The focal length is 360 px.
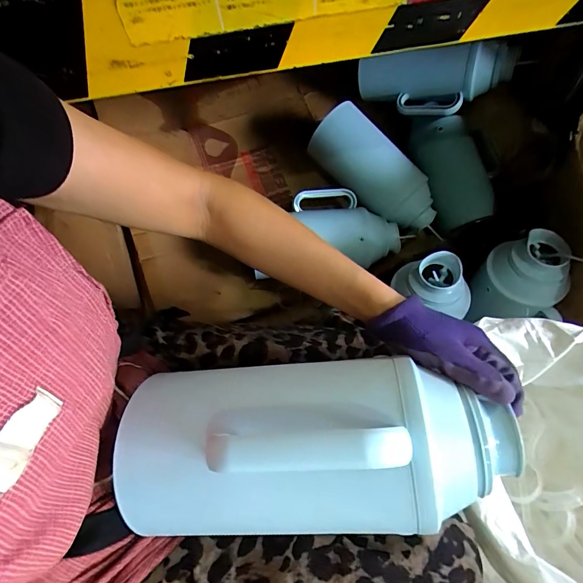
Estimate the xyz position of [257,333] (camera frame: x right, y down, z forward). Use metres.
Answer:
(-0.045, 0.056, 0.476)

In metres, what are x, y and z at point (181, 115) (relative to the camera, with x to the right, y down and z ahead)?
(-0.285, -0.456, 0.932)

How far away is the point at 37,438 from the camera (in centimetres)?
22.7

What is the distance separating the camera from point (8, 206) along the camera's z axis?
0.22m

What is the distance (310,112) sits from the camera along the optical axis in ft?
3.19

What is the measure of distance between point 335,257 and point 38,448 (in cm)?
28.2

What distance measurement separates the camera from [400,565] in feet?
1.03

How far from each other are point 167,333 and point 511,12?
56.7 centimetres

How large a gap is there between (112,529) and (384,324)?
0.33 meters

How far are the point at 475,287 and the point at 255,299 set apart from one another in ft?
1.61

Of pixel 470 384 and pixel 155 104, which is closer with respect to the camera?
pixel 470 384

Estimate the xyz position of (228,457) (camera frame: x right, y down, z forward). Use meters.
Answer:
(-0.046, 0.121, 0.262)

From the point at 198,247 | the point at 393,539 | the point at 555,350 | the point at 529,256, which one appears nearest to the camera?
the point at 393,539

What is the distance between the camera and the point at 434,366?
332 millimetres

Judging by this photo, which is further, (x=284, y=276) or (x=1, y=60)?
(x=284, y=276)

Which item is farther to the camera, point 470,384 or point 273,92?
point 273,92

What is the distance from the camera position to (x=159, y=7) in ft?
1.16

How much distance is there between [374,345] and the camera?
1.389 feet

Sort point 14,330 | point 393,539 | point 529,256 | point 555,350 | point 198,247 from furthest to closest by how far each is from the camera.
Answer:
point 198,247 → point 529,256 → point 555,350 → point 393,539 → point 14,330

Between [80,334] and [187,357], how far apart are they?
0.739ft

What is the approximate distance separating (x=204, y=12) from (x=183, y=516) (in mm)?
495

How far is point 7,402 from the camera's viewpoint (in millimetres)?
215

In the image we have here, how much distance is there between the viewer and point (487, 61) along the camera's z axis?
2.703ft
